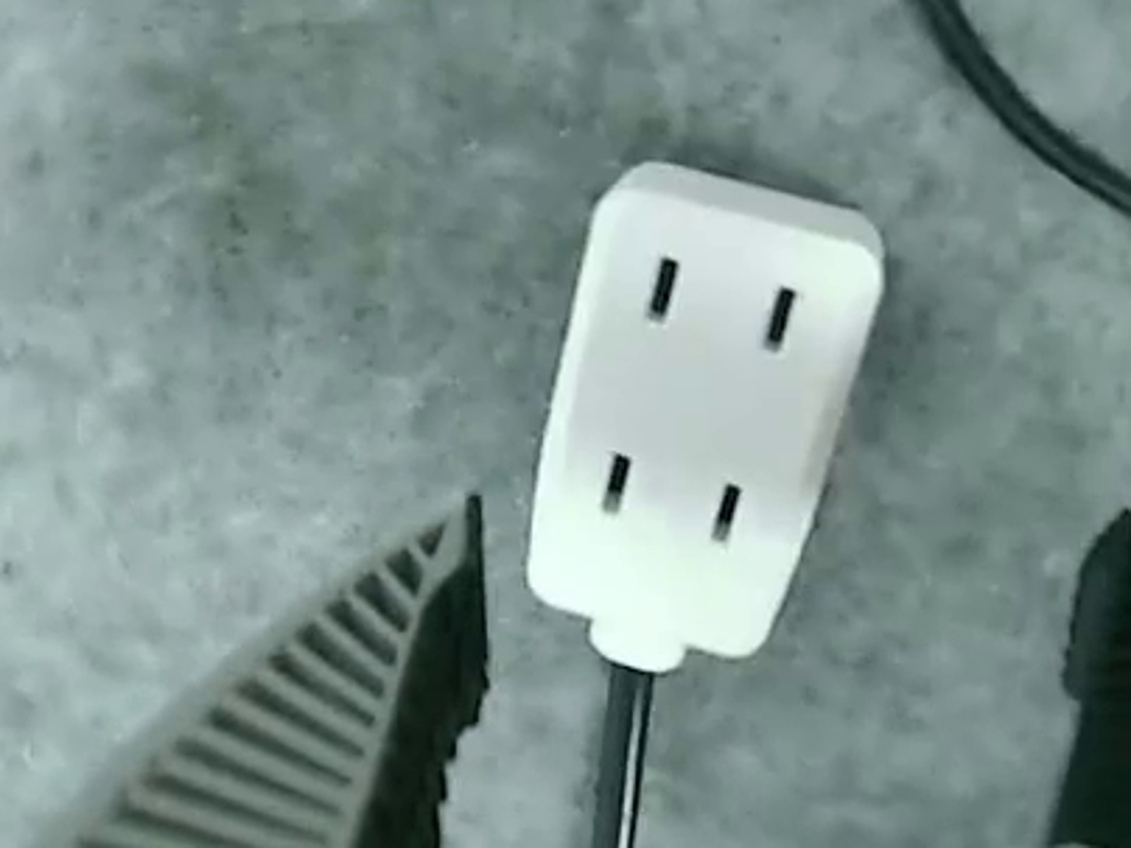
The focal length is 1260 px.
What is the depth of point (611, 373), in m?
0.14
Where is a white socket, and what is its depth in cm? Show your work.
Pixel: (706, 407)
Edges: (631, 667), (755, 184)
Apparent span = √((755 − 631)² + (667 − 184)²) = 499 px
True span ≈ 5.6 cm
Depth = focal length × true span / apparent span = 1260 × 5.6 / 499 = 14.1 cm
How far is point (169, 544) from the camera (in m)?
0.17
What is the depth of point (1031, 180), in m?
0.14
